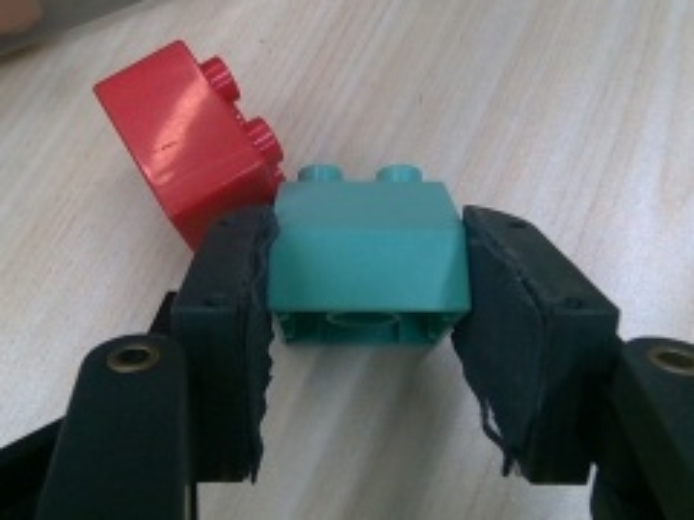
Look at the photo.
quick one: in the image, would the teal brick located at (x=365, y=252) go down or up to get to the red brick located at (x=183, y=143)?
up
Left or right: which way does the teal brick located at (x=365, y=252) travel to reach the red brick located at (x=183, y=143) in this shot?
left
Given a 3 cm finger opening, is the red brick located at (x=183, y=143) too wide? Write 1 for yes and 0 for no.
0
